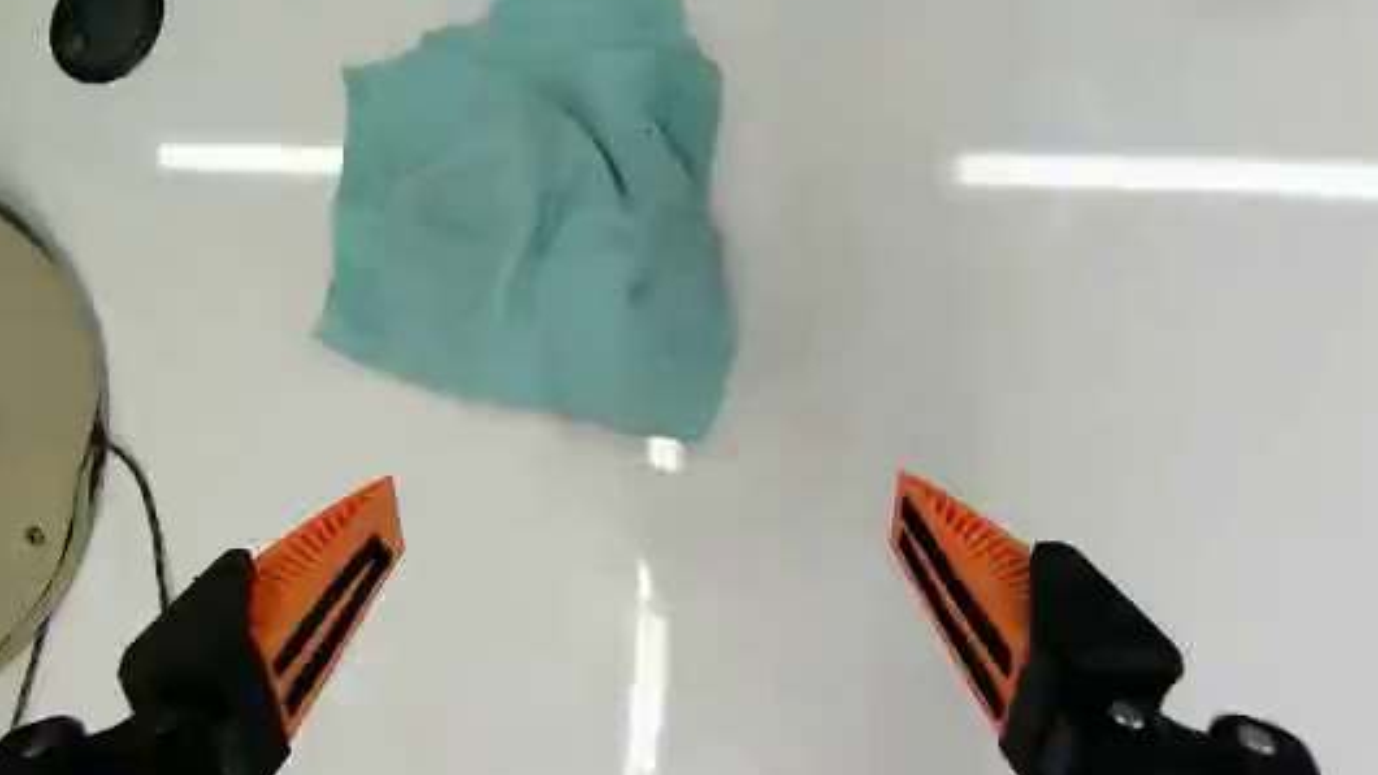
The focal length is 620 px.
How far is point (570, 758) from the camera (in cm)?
33.3
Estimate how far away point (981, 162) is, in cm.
33.2
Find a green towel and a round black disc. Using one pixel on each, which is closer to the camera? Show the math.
Green towel: at (529, 258), depth ≈ 32.2 cm
Round black disc: at (107, 16), depth ≈ 40.7 cm
Depths: 32.2 < 40.7
Answer: green towel
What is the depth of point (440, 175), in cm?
33.5
